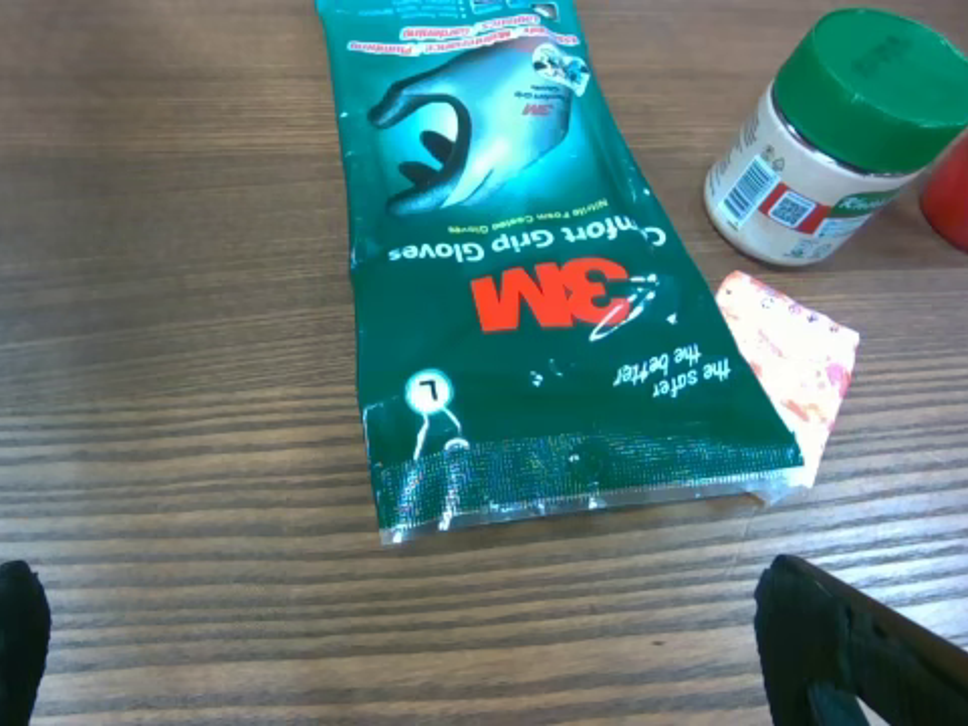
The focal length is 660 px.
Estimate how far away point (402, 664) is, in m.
0.202
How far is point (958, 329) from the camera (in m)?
0.291
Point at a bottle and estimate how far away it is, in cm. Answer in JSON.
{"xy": [874, 93], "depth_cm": 23.1}
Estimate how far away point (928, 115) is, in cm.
22.8
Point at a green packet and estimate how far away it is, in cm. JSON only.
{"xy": [561, 394], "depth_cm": 22.0}
